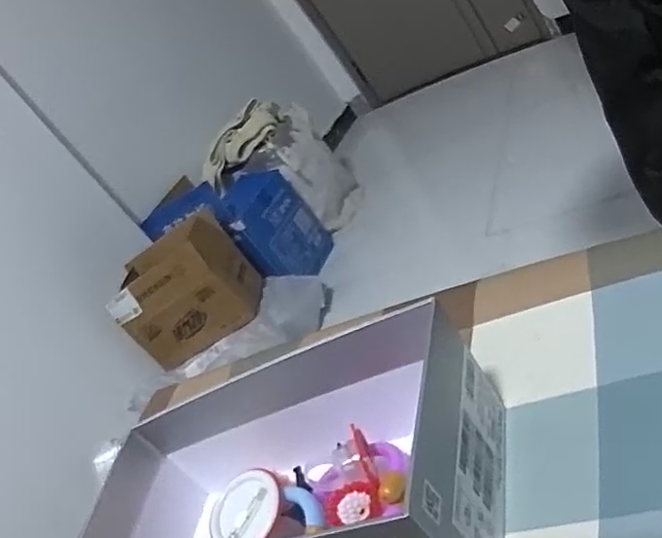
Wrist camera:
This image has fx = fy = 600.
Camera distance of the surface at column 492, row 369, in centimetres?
26.3 cm
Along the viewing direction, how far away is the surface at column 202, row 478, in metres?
0.307 m
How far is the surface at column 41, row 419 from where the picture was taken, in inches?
42.8 in
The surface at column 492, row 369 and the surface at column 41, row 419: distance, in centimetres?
108.0 cm
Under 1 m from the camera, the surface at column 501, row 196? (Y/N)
N
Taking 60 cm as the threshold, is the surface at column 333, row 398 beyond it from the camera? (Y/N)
N
